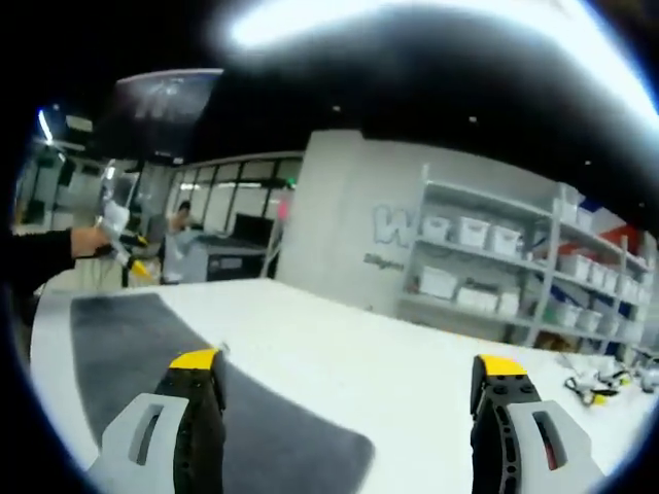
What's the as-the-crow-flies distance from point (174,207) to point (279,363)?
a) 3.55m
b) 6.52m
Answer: b)
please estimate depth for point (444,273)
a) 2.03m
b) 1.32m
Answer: a)
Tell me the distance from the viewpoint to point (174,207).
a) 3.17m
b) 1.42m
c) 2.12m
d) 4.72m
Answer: d)
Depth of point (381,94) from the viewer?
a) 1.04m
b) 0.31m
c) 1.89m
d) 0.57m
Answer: c)
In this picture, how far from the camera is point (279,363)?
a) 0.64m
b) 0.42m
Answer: b)
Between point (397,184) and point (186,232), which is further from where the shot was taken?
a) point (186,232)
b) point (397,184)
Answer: b)
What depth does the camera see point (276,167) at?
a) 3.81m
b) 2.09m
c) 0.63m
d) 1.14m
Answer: a)
